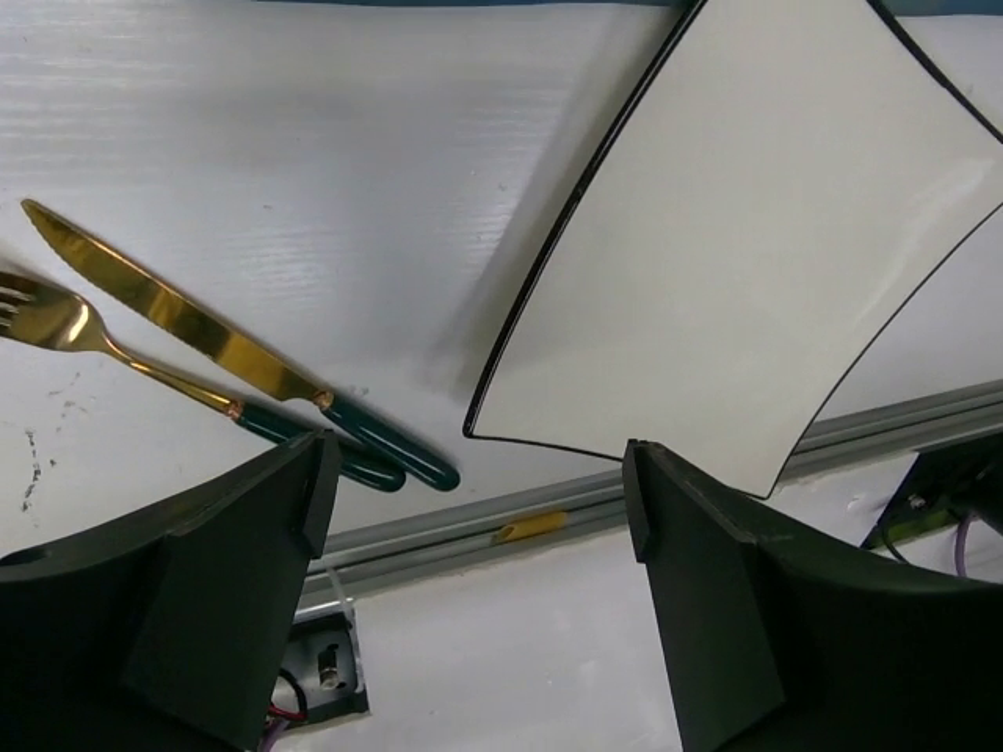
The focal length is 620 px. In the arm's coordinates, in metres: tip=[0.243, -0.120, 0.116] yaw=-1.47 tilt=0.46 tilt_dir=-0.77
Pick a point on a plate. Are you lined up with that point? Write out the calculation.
Plate: at (751, 268)
Spot straight below the gripper: (385, 277)
Offset right in the picture ≈ 0.174 m
Offset up in the picture ≈ -0.022 m
Picture right, in the arm's axes = (cos(yaw), sin(yaw)) = (cos(-1.47), sin(-1.47)) = (0.101, -0.995)
Picture up, in the arm's axes = (-sin(yaw), cos(yaw)) = (0.995, 0.101)
Move = offset right × picture right + offset up × picture up = 0.174 × (0.101, -0.995) + (-0.022) × (0.995, 0.101) = (-0.004, -0.175) m
Goal = tip + move = (0.243, -0.120) + (-0.004, -0.175) = (0.239, -0.295) m
Distance to move = √((-0.004)² + (-0.175)²) = 0.175 m
Lined up (within 0.02 m)? 0.175 ≥ 0.02, so no
